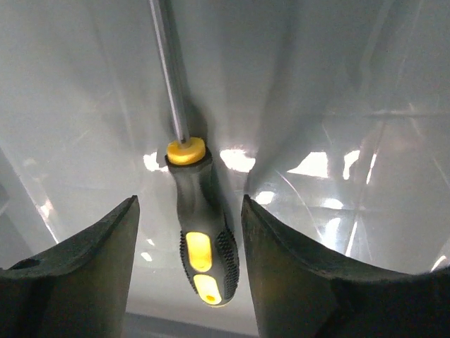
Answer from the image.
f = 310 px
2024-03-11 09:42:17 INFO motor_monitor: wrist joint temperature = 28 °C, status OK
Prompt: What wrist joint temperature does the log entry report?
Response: 28 °C.

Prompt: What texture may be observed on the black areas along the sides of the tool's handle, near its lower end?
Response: Those areas have a bumpy, textured grip.

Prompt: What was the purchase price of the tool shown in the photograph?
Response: The photograph cannot indicate its price.

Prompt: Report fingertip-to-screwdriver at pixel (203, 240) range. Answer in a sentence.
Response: I estimate 19 mm.

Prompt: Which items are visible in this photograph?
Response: A screwdriver, two gripper fingers and a glossy surface.

